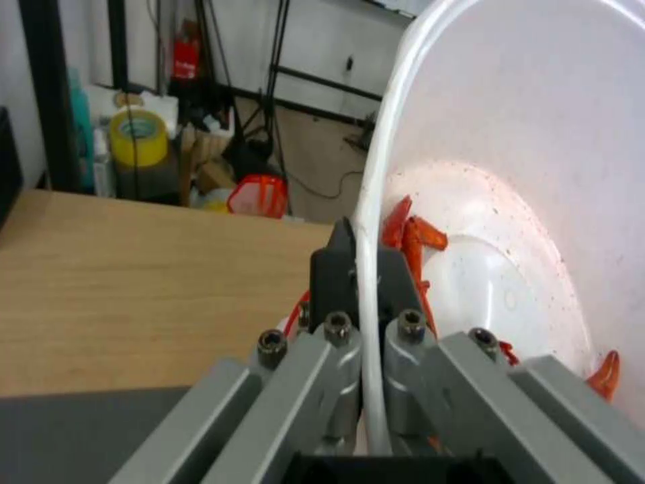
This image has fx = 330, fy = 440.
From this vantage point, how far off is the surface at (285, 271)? The surface at (285, 271) appears at a camera distance of 552 millimetres.
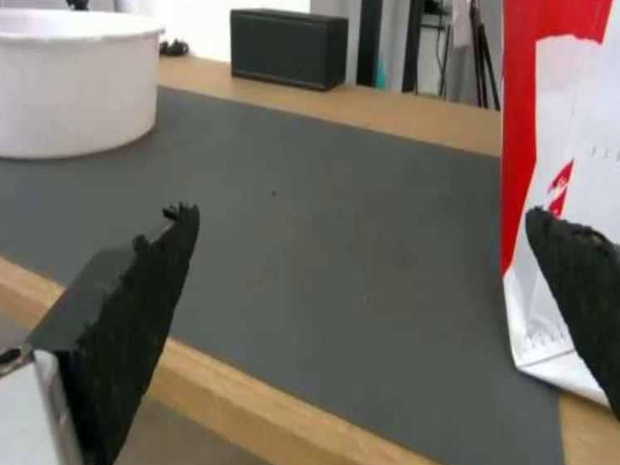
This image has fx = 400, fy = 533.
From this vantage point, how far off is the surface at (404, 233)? The surface at (404, 233) appears at a camera distance of 361 millimetres.
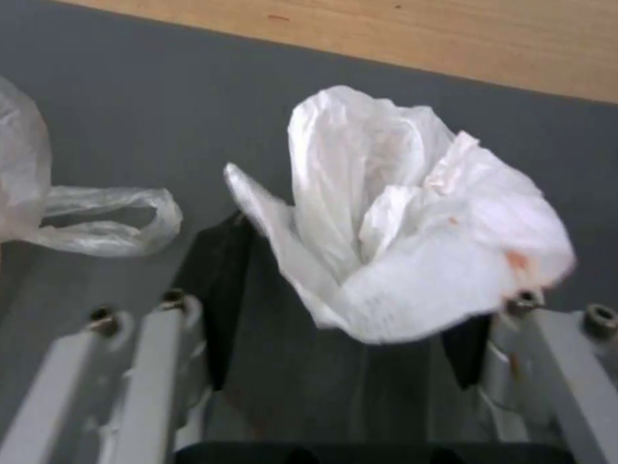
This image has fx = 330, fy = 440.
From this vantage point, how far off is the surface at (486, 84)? The surface at (486, 84) appears at a camera distance of 187 millimetres.
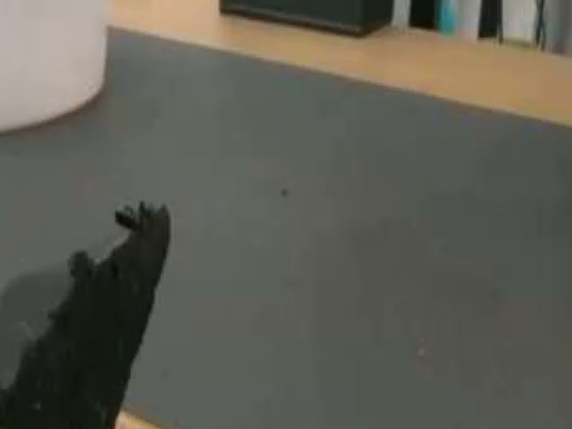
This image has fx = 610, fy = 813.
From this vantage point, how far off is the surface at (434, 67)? The surface at (434, 67) appears at a camera distance of 657 millimetres.
